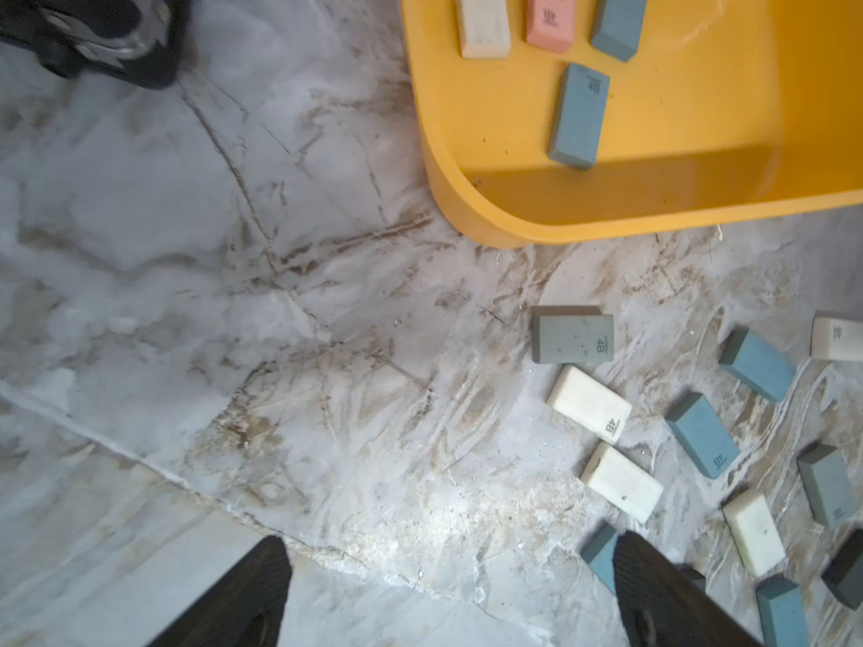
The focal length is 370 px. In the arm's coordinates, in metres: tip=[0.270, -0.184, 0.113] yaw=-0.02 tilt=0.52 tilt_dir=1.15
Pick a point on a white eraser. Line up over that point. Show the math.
White eraser: pixel (580, 396)
Where the gripper would land: (410, 445)
Offset right in the picture: about 0.091 m
Offset up in the picture: about 0.023 m
Picture right, in the arm's axes = (cos(yaw), sin(yaw)) = (cos(-0.02), sin(-0.02)) = (1.000, -0.020)
Picture up, in the arm's axes = (-sin(yaw), cos(yaw)) = (0.020, 1.000)
Move = offset right * picture right + offset up * picture up = 0.091 * (1.000, -0.020) + 0.023 * (0.020, 1.000) = (0.091, 0.021) m
Target = tip + move = (0.270, -0.184) + (0.091, 0.021) = (0.361, -0.163) m
Distance to move = sqrt(0.091^2 + 0.021^2) = 0.093 m
Lined up before moving (within 0.02 m)? 0.093 >= 0.02, so no
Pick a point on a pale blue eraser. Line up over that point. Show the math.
Pale blue eraser: pixel (584, 85)
Where the gripper would land: (410, 445)
Offset right in the picture: about 0.088 m
Offset up in the picture: about 0.175 m
Picture right, in the arm's axes = (cos(yaw), sin(yaw)) = (cos(-0.02), sin(-0.02)) = (1.000, -0.020)
Picture up, in the arm's axes = (-sin(yaw), cos(yaw)) = (0.020, 1.000)
Move = offset right * picture right + offset up * picture up = 0.088 * (1.000, -0.020) + 0.175 * (0.020, 1.000) = (0.091, 0.173) m
Target = tip + move = (0.270, -0.184) + (0.091, 0.173) = (0.361, -0.011) m
Distance to move = sqrt(0.091^2 + 0.173^2) = 0.195 m
Lined up before moving (within 0.02 m)? 0.195 >= 0.02, so no
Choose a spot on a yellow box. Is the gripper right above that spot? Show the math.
Yellow box: pixel (770, 101)
Where the gripper would land: (410, 445)
Offset right in the picture: about 0.215 m
Offset up in the picture: about 0.185 m
Picture right, in the arm's axes = (cos(yaw), sin(yaw)) = (cos(-0.02), sin(-0.02)) = (1.000, -0.020)
Picture up, in the arm's axes = (-sin(yaw), cos(yaw)) = (0.020, 1.000)
Move = offset right * picture right + offset up * picture up = 0.215 * (1.000, -0.020) + 0.185 * (0.020, 1.000) = (0.219, 0.181) m
Target = tip + move = (0.270, -0.184) + (0.219, 0.181) = (0.489, -0.003) m
Distance to move = sqrt(0.219^2 + 0.181^2) = 0.284 m
Lined up (within 0.02 m)? 0.284 >= 0.02, so no
